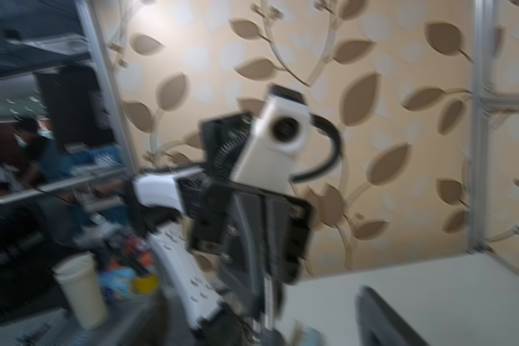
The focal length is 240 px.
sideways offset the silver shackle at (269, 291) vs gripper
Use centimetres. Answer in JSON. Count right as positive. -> {"right_cm": 0.5}
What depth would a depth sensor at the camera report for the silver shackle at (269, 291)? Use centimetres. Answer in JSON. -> {"answer_cm": 12.7}
